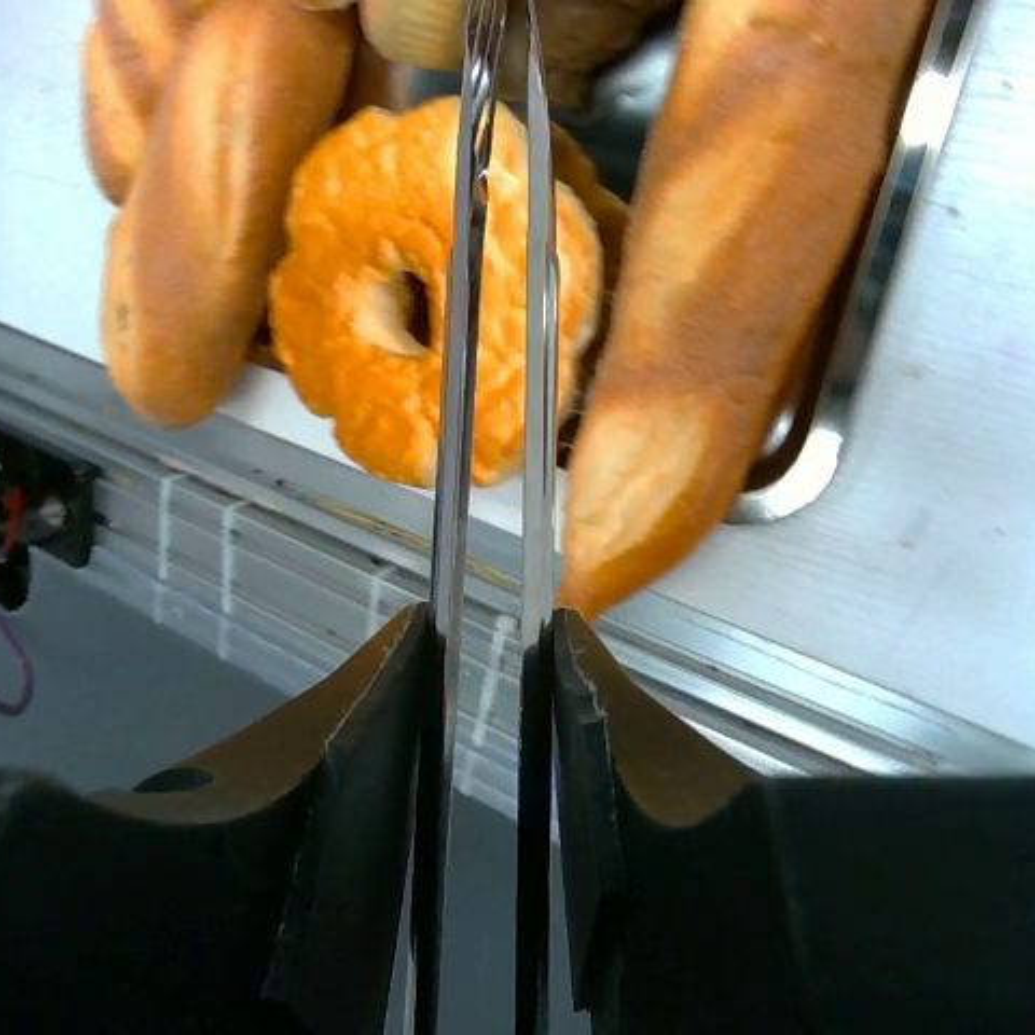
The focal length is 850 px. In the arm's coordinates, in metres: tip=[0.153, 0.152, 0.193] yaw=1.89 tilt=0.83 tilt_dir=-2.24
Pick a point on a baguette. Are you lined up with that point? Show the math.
Baguette: pixel (768, 145)
Spot straight below the gripper: (763, 483)
Gap right in the picture ~ 0.008 m
Gap up in the picture ~ 0.101 m
Picture right, in the arm's axes = (cos(yaw), sin(yaw)) = (cos(1.89), sin(1.89)) = (-0.314, 0.949)
Picture up, in the arm's axes = (-sin(yaw), cos(yaw)) = (-0.949, -0.314)
Move = gap right * picture right + gap up * picture up = 0.008 * (-0.314, 0.949) + 0.101 * (-0.949, -0.314) = (-0.098, -0.024) m
Target = tip + move = (0.153, 0.152) + (-0.098, -0.024) = (0.055, 0.128) m
Distance to move = sqrt((-0.098)**2 + (-0.024)**2) = 0.101 m
Lined up (within 0.02 m)? 0.101 >= 0.02, so no
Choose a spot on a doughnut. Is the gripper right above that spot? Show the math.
Doughnut: pixel (361, 281)
Spot straight below the gripper: (763, 483)
Gap right in the picture ~ -0.142 m
Gap up in the picture ~ 0.068 m
Picture right, in the arm's axes = (cos(yaw), sin(yaw)) = (cos(1.89), sin(1.89)) = (-0.314, 0.949)
Picture up, in the arm's axes = (-sin(yaw), cos(yaw)) = (-0.949, -0.314)
Move = gap right * picture right + gap up * picture up = -0.142 * (-0.314, 0.949) + 0.068 * (-0.949, -0.314) = (-0.020, -0.156) m
Target = tip + move = (0.153, 0.152) + (-0.020, -0.156) = (0.133, -0.004) m
Distance to move = sqrt((-0.020)**2 + (-0.156)**2) = 0.157 m
Lined up (within 0.02 m)? 0.157 >= 0.02, so no
